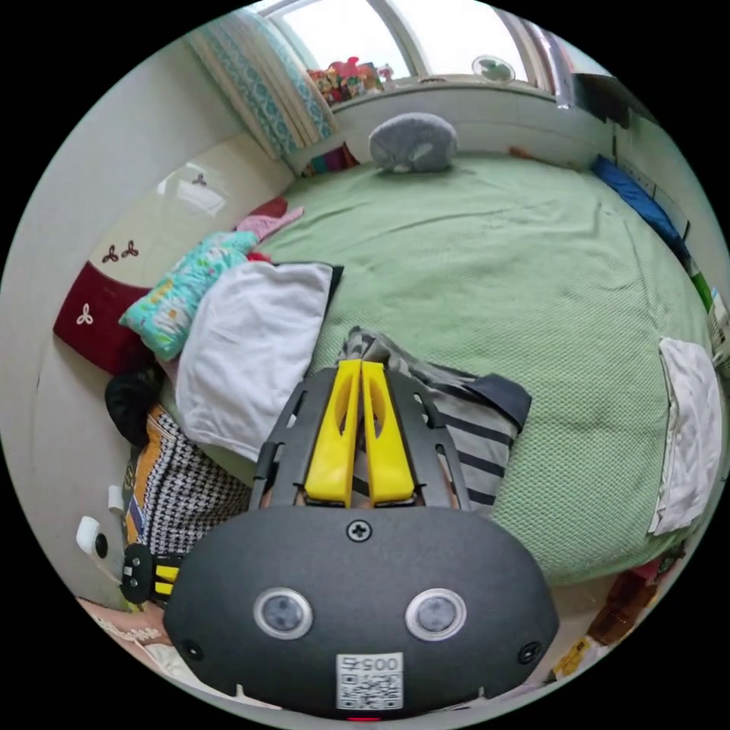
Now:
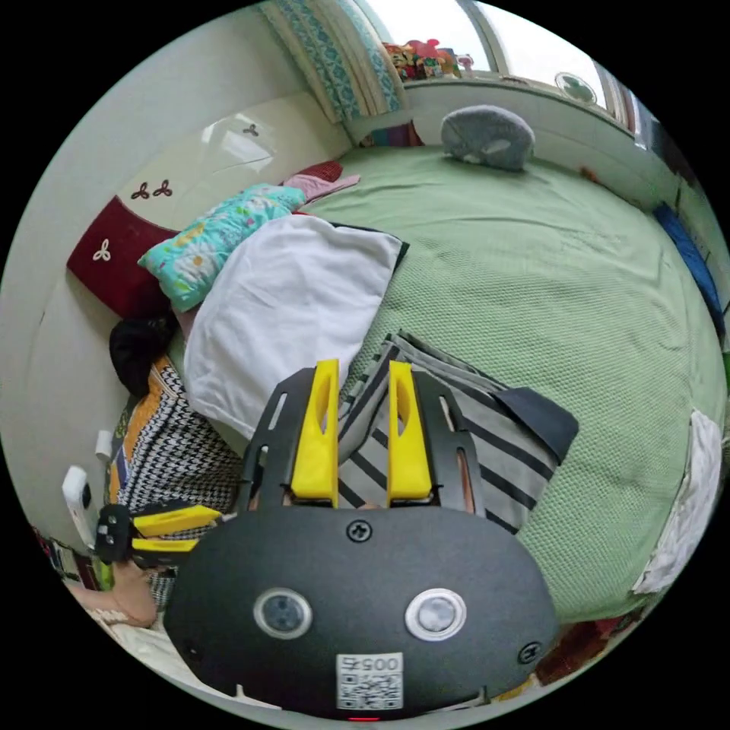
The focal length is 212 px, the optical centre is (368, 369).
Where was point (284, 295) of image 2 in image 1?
[245, 332]
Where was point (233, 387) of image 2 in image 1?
[218, 412]
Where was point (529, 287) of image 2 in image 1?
[451, 276]
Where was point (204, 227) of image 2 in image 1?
[173, 282]
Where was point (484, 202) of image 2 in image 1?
[410, 209]
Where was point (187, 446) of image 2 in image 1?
[192, 484]
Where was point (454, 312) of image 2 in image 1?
[385, 315]
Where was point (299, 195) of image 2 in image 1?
[251, 238]
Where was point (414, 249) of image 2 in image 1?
[349, 269]
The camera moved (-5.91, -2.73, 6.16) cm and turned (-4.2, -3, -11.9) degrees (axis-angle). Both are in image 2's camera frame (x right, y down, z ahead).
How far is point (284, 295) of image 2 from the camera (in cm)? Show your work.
Match in image 1: (245, 332)
Lens distortion: too large to triangulate
Depth ≈ 26.8 cm
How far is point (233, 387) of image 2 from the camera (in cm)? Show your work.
Match in image 1: (218, 412)
Lens distortion: too large to triangulate
Depth ≈ 25.3 cm
